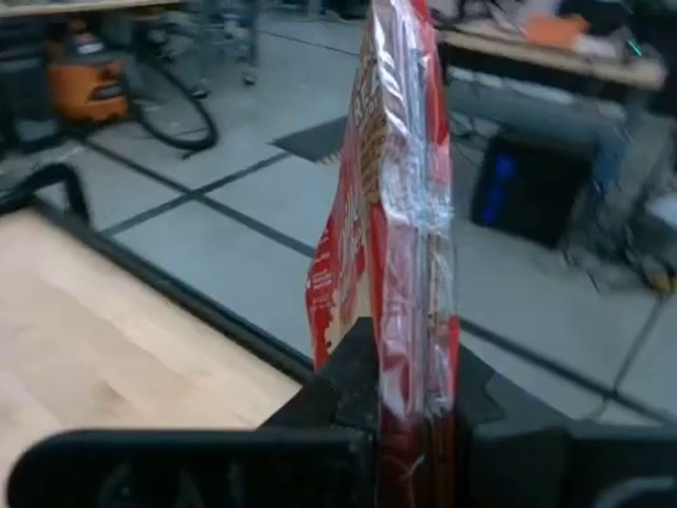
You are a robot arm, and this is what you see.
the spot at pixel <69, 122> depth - 2.68 meters.
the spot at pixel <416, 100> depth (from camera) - 0.09 meters.
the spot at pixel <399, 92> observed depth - 0.09 meters.
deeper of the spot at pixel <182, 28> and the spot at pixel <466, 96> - The spot at pixel <182, 28>.
